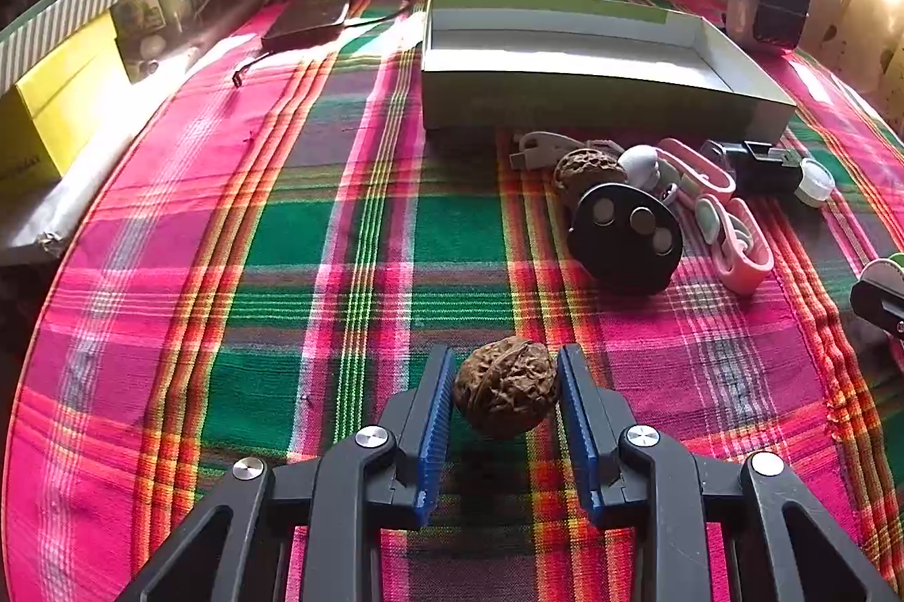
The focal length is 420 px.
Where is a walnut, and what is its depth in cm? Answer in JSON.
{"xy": [505, 384], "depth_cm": 10.3}
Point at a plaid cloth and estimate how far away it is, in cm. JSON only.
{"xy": [268, 268], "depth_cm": 15.3}
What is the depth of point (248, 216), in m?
0.170
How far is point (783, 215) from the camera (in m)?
0.195
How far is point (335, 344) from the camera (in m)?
0.135
